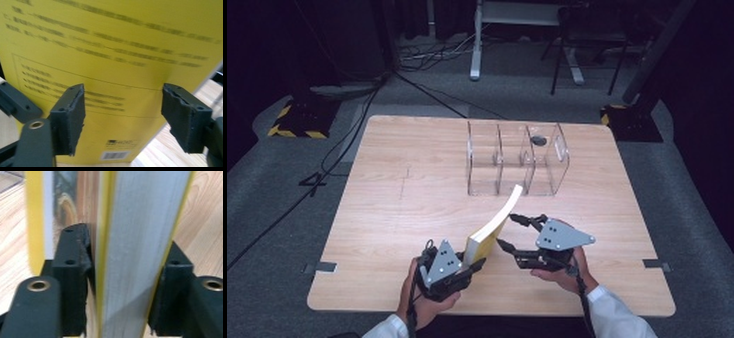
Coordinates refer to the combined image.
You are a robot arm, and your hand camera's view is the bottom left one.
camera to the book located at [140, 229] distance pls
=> It's 70 mm away.
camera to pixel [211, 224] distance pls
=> It's 284 mm away.
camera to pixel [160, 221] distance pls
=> It's 70 mm away.
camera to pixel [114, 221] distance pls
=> It's 67 mm away.
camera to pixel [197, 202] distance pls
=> It's 317 mm away.
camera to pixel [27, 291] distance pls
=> It's 71 mm away.
